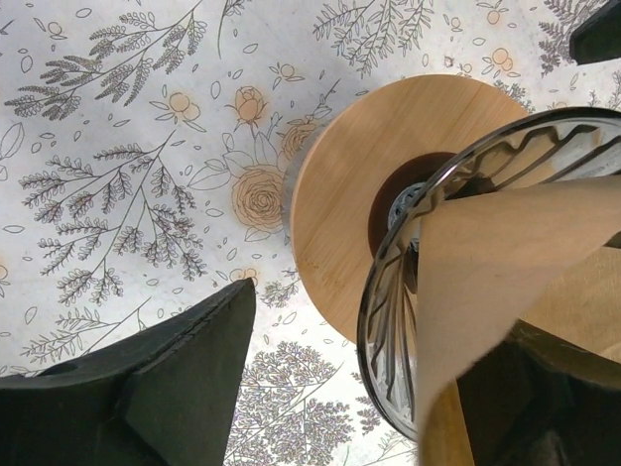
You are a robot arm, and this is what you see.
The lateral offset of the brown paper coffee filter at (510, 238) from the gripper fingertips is 1.5 inches to the right.
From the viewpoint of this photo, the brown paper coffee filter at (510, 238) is 4.0 inches away.
